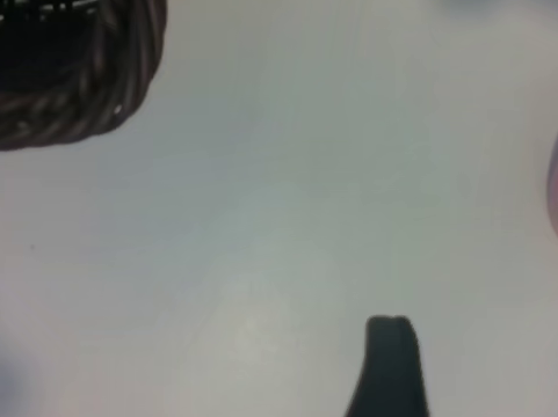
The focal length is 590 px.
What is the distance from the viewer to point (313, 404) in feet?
0.777

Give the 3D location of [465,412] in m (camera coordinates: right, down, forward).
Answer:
(0.071, 0.078, 0.230)

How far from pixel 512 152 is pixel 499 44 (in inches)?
1.60

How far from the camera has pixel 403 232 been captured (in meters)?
0.227

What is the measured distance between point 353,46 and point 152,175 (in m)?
0.093

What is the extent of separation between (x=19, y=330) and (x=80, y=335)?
0.99 inches

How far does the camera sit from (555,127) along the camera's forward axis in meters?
0.217

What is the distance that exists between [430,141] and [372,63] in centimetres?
3.7

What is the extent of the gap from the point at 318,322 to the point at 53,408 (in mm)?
112

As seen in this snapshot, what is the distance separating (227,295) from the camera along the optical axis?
237 mm

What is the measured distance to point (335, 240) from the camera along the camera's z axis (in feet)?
0.755

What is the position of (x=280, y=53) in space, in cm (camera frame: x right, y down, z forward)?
(0.0, -6.0, 22.6)

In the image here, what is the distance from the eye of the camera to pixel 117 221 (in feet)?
0.787

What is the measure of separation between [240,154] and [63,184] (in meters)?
0.072

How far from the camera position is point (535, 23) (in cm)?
21.5

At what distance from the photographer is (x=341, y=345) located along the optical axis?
0.234 m

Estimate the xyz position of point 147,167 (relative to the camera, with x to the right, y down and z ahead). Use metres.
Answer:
(-0.051, -0.016, 0.236)

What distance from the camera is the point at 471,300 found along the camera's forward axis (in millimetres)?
227
